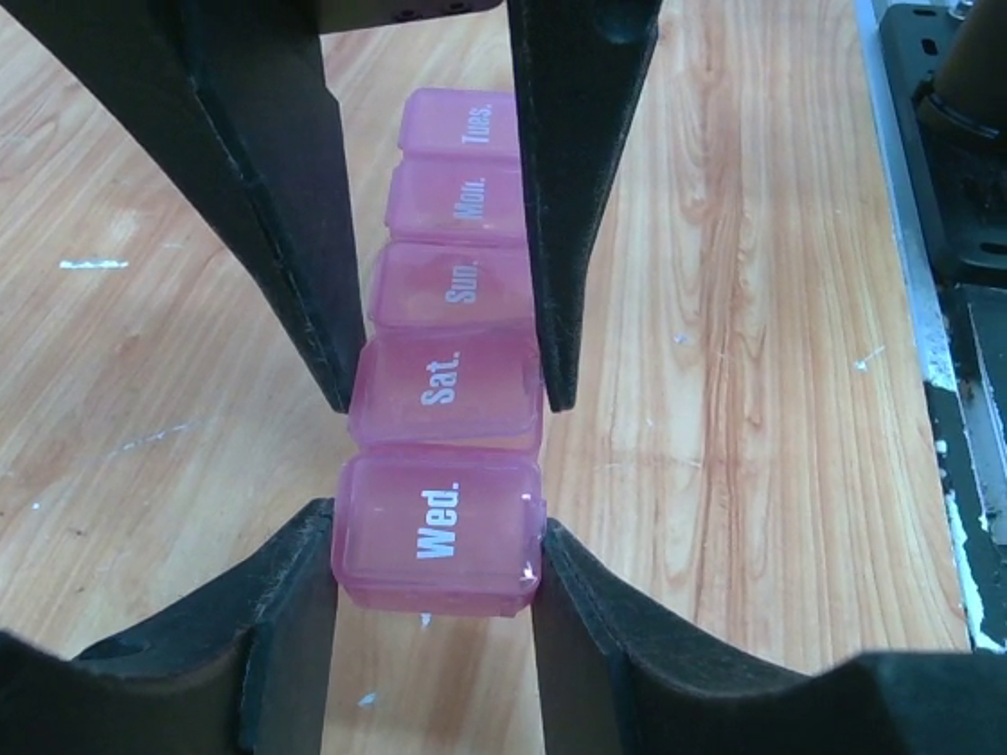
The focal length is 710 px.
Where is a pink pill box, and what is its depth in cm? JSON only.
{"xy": [437, 525], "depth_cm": 12.9}
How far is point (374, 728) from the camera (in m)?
0.168
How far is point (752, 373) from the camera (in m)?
0.228
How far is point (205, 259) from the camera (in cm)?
26.3
